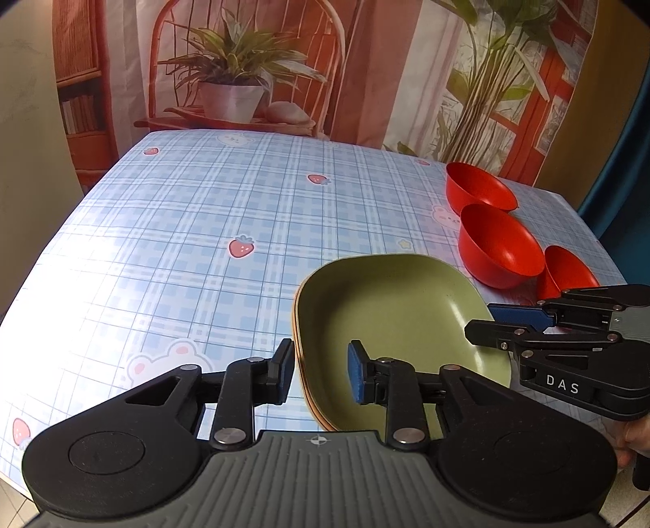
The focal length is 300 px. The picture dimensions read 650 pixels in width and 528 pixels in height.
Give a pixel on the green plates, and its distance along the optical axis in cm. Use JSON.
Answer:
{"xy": [390, 317], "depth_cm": 22.1}

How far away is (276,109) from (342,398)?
583 mm

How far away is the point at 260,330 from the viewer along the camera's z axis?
0.24 metres

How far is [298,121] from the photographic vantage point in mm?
588

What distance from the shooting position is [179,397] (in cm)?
7.2

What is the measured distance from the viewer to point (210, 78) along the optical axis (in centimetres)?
50.7

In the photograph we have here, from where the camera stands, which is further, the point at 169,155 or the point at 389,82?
the point at 389,82

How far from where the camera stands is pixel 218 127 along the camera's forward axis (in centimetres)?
59.0

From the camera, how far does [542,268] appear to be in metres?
0.28

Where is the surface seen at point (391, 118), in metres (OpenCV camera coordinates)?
(0.152, -0.327, 0.571)

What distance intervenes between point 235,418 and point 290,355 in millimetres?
58

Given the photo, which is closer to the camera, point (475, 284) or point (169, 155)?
point (475, 284)

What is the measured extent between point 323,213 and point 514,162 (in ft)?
1.78

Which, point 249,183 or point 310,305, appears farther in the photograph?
point 249,183

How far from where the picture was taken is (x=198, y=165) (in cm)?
39.3

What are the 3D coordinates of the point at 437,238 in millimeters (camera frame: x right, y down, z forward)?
(146, -44, 356)

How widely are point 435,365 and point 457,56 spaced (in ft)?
1.92

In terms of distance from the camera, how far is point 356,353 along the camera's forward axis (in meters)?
0.13
